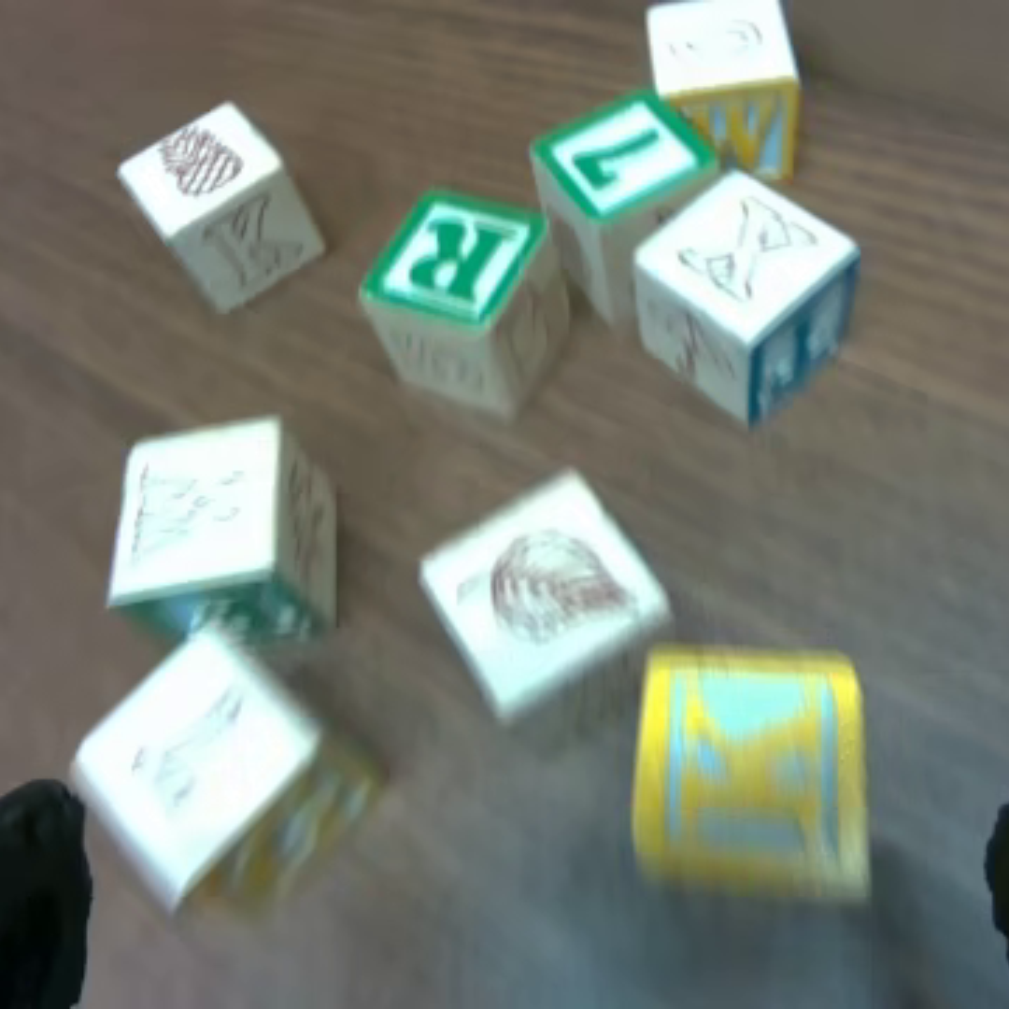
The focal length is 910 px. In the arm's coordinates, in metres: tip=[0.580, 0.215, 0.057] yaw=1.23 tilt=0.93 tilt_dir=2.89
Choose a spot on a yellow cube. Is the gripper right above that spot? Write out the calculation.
Yellow cube: pixel (752, 738)
Going straight down, the gripper lands at: (603, 890)
Error right in the image ≈ 0.023 m
Error up in the image ≈ 0.016 m
Image right, in the arm's axes = (cos(yaw), sin(yaw)) = (cos(1.23), sin(1.23)) = (0.334, 0.942)
Image up, in the arm's axes = (-sin(yaw), cos(yaw)) = (-0.942, 0.334)
Move = error right · image right + error up · image up = 0.023 · (0.334, 0.942) + 0.016 · (-0.942, 0.334) = (-0.007, 0.027) m
New position = tip + move = (0.580, 0.215) + (-0.007, 0.027) = (0.573, 0.242) m
Length of the move = √((-0.007)² + 0.027²) = 0.028 m
Lined up (within 0.02 m)? 0.028 ≥ 0.02, so no
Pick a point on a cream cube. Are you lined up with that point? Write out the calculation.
Cream cube: pixel (542, 584)
Going straight down, the gripper lands at: (603, 890)
Error right in the image ≈ -0.005 m
Error up in the image ≈ 0.039 m
Image right, in the arm's axes = (cos(yaw), sin(yaw)) = (cos(1.23), sin(1.23)) = (0.334, 0.942)
Image up, in the arm's axes = (-sin(yaw), cos(yaw)) = (-0.942, 0.334)
Move = error right · image right + error up · image up = -0.005 · (0.334, 0.942) + 0.039 · (-0.942, 0.334) = (-0.038, 0.008) m
New position = tip + move = (0.580, 0.215) + (-0.038, 0.008) = (0.542, 0.223) m
Length of the move = √((-0.038)² + 0.008²) = 0.039 m
Lined up (within 0.02 m)? 0.039 ≥ 0.02, so no
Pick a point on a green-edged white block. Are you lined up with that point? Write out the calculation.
Green-edged white block: pixel (228, 514)
Going straight down, the gripper lands at: (603, 890)
Error right in the image ≈ -0.060 m
Error up in the image ≈ 0.056 m
Image right, in the arm's axes = (cos(yaw), sin(yaw)) = (cos(1.23), sin(1.23)) = (0.334, 0.942)
Image up, in the arm's axes = (-sin(yaw), cos(yaw)) = (-0.942, 0.334)
Move = error right · image right + error up · image up = -0.060 · (0.334, 0.942) + 0.056 · (-0.942, 0.334) = (-0.073, -0.038) m
New position = tip + move = (0.580, 0.215) + (-0.073, -0.038) = (0.507, 0.177) m
Length of the move = √((-0.073)² + (-0.038)²) = 0.082 m
Lined up (within 0.02 m)? 0.082 ≥ 0.02, so no
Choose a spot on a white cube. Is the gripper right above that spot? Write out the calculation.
White cube: pixel (211, 183)
Going straight down, the gripper lands at: (603, 890)
Error right in the image ≈ -0.079 m
Error up in the image ≈ 0.137 m
Image right, in the arm's axes = (cos(yaw), sin(yaw)) = (cos(1.23), sin(1.23)) = (0.334, 0.942)
Image up, in the arm's axes = (-sin(yaw), cos(yaw)) = (-0.942, 0.334)
Move = error right · image right + error up · image up = -0.079 · (0.334, 0.942) + 0.137 · (-0.942, 0.334) = (-0.155, -0.029) m
New position = tip + move = (0.580, 0.215) + (-0.155, -0.029) = (0.425, 0.186) m
Length of the move = √((-0.155)² + (-0.029)²) = 0.158 m
Lined up (within 0.02 m)? 0.158 ≥ 0.02, so no
